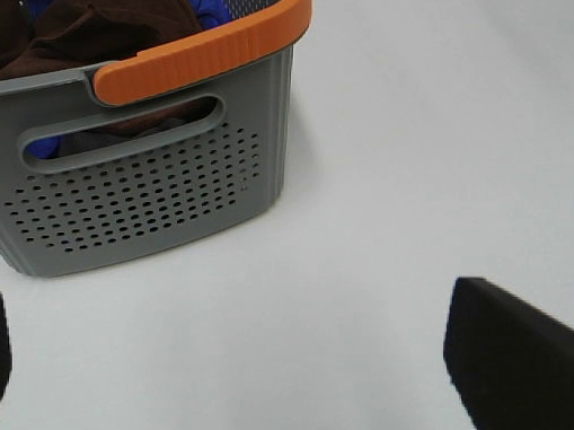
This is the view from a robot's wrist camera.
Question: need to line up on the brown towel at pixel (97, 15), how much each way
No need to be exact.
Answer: Left: 10cm; up: 3cm

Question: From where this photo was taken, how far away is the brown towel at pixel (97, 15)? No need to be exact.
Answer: 45cm

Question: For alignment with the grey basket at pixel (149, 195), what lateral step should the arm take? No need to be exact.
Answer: Left: 5cm

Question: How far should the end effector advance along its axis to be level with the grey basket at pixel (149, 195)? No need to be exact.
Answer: 25cm

